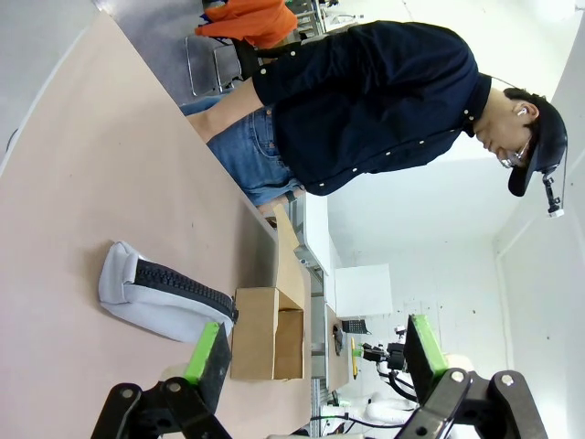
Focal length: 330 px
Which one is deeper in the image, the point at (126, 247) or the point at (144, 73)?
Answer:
Looking at the point at (144, 73) and the point at (126, 247), the one further back is the point at (144, 73).
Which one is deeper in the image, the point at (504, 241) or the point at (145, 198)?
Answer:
Looking at the point at (145, 198) and the point at (504, 241), the one further back is the point at (504, 241).
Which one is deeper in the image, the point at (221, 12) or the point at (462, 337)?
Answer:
Looking at the point at (462, 337) and the point at (221, 12), the one further back is the point at (462, 337).
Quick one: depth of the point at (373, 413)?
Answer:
The camera depth at the point at (373, 413) is 1.81 m.
